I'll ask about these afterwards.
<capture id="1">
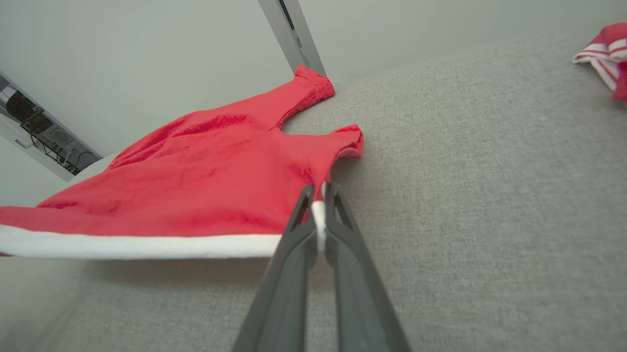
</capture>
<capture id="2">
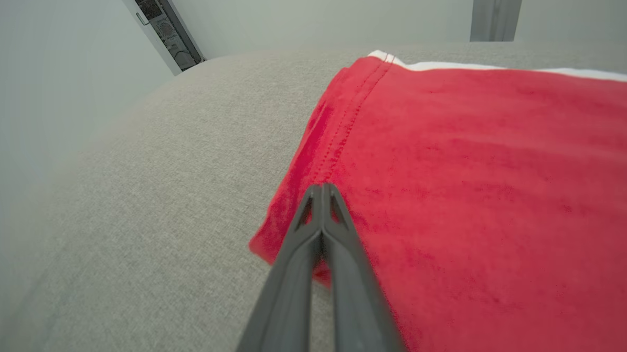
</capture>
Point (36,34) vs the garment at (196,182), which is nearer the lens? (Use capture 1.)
The garment at (196,182).
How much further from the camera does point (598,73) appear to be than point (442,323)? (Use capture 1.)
6.2 centimetres.
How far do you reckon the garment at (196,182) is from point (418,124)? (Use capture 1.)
20.0 centimetres.
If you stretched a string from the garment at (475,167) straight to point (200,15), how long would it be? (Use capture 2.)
106.6 centimetres.
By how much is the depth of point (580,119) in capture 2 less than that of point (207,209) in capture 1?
8.2 centimetres.
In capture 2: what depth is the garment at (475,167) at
9.9 centimetres.
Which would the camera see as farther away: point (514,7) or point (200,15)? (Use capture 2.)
Point (200,15).
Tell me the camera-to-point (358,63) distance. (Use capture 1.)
58.8 centimetres.
